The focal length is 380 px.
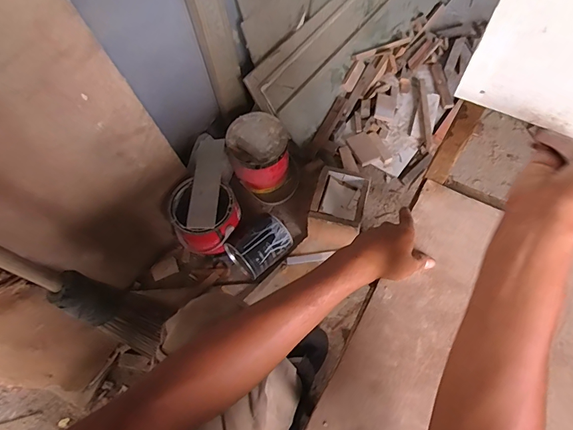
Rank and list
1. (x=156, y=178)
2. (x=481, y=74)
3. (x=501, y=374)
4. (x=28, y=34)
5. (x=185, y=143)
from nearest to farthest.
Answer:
(x=501, y=374), (x=481, y=74), (x=28, y=34), (x=156, y=178), (x=185, y=143)

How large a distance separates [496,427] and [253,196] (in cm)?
82.1

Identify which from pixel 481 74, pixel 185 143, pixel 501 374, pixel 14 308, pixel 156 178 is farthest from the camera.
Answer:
pixel 185 143

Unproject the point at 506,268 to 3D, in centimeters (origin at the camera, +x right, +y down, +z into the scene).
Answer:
(18.0, 4.4, 30.2)

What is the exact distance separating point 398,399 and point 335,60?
0.93 m

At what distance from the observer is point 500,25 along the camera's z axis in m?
0.32

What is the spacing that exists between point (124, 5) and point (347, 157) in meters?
0.63

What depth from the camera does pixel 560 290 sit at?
0.944ft

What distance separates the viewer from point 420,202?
53.2cm

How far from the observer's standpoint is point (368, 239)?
426mm

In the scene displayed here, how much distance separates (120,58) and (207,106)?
0.27m

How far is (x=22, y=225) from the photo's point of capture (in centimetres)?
67.1

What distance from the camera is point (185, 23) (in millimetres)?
787

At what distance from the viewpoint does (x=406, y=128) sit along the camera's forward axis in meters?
1.09

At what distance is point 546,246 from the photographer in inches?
11.45

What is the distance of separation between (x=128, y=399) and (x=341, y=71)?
1.00m

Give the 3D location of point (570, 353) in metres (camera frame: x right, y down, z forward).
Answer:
(0.333, 0.163, 0.430)

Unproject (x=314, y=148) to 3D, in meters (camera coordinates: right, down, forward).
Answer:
(0.079, -0.185, 1.057)

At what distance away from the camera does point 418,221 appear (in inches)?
20.42

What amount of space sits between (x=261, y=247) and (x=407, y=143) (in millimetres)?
536

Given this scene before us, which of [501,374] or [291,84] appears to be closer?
[501,374]

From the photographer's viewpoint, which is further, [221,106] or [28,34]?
[221,106]

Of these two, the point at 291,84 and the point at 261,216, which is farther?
the point at 291,84
